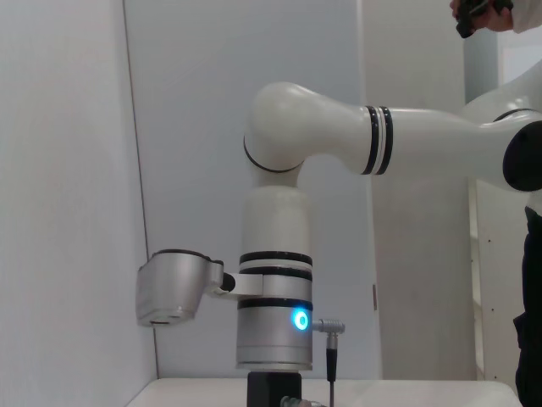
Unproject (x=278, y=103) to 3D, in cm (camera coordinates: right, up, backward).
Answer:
(1.2, 9.7, -48.5)

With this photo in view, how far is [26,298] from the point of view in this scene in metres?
0.584

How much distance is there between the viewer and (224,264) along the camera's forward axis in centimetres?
87.0

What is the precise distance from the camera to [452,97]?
1.807 meters

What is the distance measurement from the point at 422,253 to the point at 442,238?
0.087 m

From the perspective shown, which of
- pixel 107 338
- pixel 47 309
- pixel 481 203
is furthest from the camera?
pixel 481 203

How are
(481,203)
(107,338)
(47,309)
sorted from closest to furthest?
(47,309) < (107,338) < (481,203)

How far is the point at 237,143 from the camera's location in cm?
84.8

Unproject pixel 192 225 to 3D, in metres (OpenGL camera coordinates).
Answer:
(-0.123, -0.034, -0.873)

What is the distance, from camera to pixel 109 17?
81.9 cm

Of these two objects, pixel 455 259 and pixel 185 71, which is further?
pixel 455 259

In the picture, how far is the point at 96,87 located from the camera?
2.509ft

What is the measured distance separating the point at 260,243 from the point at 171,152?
417 millimetres

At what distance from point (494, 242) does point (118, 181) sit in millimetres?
1374

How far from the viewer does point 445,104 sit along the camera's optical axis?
181.1 cm

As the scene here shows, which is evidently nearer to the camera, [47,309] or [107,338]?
[47,309]

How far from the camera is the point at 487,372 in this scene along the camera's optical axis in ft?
5.798

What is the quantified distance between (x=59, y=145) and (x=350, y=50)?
0.449 meters

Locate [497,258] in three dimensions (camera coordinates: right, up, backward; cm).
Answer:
(77.2, -17.4, -173.2)

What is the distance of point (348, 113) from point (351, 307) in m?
0.437

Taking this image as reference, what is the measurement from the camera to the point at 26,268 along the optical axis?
23.12 inches

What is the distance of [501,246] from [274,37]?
124.6cm

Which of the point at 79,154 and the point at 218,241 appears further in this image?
the point at 218,241
